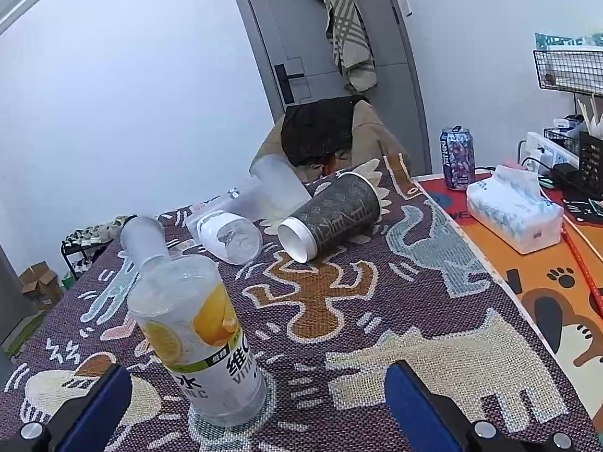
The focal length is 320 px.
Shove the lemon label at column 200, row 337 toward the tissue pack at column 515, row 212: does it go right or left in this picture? right
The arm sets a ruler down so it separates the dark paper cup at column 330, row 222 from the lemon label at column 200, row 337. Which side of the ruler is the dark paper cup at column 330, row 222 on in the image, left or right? right
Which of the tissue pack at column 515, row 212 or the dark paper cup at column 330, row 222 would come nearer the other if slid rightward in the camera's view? the dark paper cup
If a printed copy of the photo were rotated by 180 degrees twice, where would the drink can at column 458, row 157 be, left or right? right
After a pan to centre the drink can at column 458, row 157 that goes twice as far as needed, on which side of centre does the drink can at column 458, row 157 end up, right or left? left
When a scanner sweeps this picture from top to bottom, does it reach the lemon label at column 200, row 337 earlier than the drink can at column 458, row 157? no
